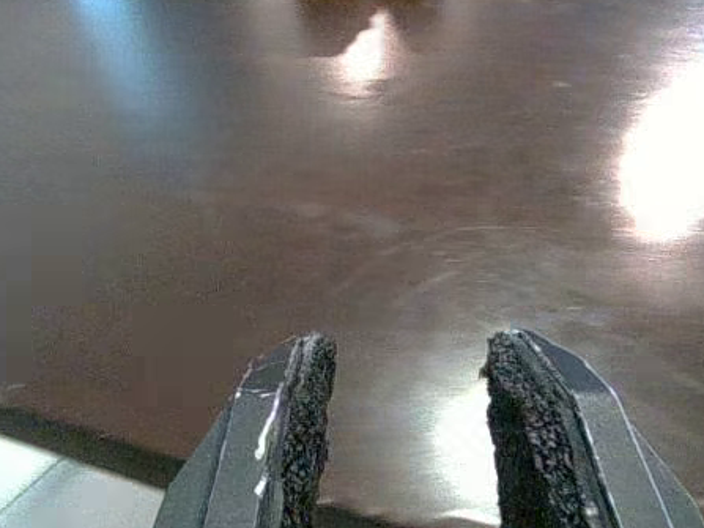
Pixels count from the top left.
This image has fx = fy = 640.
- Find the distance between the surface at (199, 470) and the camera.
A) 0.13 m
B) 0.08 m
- B)
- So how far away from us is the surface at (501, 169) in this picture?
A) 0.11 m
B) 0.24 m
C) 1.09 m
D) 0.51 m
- B)
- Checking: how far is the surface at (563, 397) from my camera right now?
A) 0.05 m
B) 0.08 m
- B)
